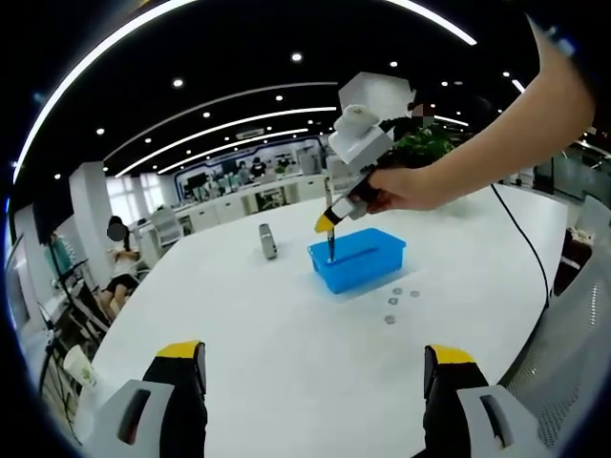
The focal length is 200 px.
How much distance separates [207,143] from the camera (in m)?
4.522

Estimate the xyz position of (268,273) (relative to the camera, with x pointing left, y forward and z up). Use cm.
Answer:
(11.1, 45.4, -5.7)

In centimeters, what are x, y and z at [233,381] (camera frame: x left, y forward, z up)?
(10.8, 20.4, -17.2)

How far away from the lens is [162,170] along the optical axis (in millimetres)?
4494

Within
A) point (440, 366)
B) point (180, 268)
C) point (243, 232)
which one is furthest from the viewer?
point (243, 232)

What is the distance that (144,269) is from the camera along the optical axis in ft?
5.486

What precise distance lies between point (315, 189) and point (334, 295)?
2.598 metres

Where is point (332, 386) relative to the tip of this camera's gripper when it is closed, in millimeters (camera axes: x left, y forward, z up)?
(-14, 73, -97)

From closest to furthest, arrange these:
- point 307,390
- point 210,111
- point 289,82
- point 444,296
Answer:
1. point 307,390
2. point 444,296
3. point 289,82
4. point 210,111

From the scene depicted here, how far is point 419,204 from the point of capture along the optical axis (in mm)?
222

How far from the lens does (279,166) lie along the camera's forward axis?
4.875 m

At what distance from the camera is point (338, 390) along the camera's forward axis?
182mm

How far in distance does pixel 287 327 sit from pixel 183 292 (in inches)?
12.98

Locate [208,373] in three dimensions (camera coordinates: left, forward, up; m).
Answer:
(0.152, 0.214, -0.176)

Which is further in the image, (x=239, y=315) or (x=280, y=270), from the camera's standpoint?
(x=280, y=270)

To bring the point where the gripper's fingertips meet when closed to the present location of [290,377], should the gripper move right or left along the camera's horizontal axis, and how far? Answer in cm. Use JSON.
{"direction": "left", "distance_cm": 3.5}

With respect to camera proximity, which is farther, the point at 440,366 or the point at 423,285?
the point at 423,285

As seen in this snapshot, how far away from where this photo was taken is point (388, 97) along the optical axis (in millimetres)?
2464

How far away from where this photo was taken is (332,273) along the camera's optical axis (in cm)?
32.4

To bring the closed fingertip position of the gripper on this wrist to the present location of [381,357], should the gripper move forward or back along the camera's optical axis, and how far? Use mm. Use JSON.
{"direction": "forward", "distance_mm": 97}

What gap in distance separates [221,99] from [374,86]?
8.735 feet

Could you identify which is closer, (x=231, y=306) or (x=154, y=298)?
(x=231, y=306)

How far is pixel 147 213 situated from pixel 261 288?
6197 millimetres

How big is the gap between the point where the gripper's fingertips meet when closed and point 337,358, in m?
0.137

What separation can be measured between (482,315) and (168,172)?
23.159ft

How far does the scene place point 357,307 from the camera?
0.304 m

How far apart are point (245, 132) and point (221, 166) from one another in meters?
1.180
